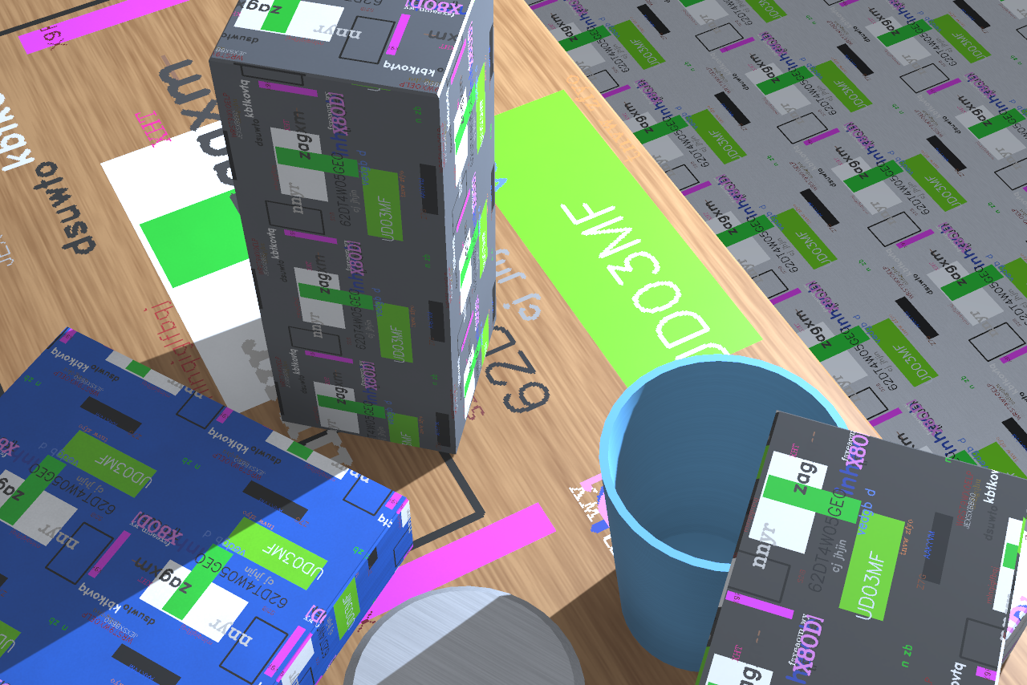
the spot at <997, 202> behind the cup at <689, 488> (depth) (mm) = 1305
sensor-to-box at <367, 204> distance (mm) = 525
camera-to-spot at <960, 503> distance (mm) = 374
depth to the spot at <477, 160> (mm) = 563
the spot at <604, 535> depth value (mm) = 615
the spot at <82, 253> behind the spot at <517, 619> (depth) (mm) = 148
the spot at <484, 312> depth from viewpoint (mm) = 642
